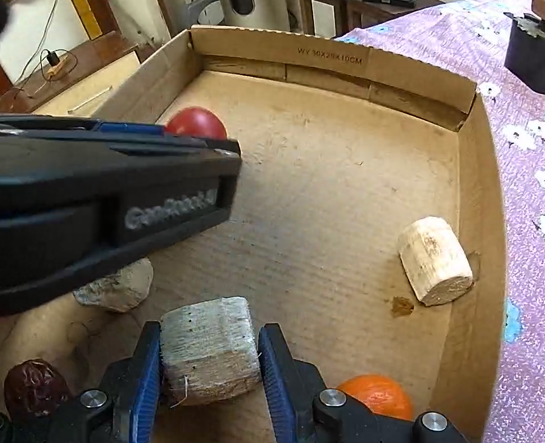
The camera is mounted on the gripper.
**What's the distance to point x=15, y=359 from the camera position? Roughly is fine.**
13 cm or so.

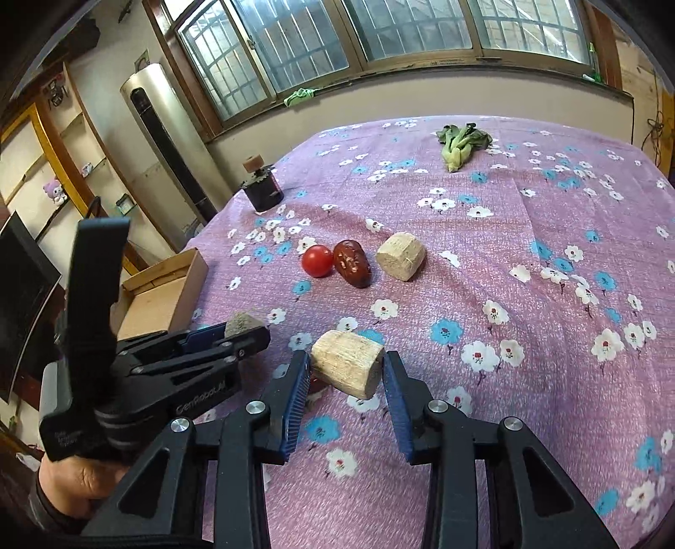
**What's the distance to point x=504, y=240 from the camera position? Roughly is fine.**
20 cm or so.

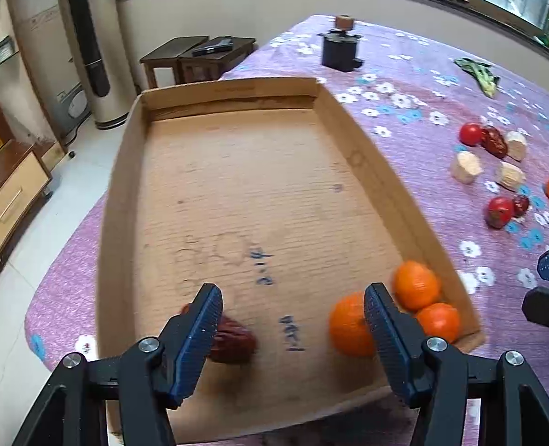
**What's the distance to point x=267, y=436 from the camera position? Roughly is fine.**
12 cm or so.

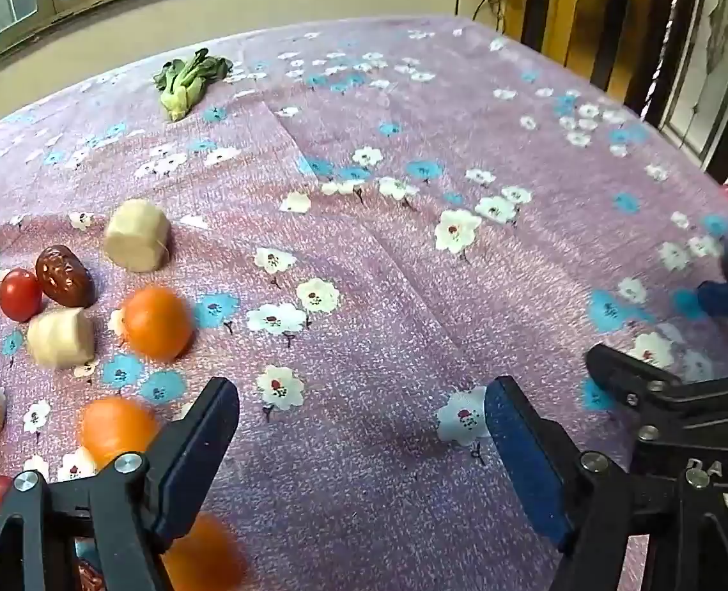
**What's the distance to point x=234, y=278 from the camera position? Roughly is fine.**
19 cm or so.

